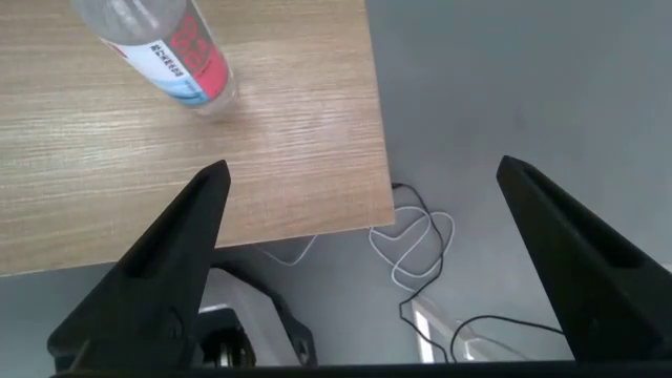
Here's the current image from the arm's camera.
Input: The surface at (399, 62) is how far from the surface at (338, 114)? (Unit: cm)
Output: 90.6 cm
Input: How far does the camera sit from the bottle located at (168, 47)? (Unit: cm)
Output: 19.0 cm
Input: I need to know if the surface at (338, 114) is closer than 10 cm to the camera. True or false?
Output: false
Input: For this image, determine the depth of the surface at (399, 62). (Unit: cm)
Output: 115.4 cm
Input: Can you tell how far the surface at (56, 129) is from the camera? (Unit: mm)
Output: 317 mm
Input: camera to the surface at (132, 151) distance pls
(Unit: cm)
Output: 32.2 cm
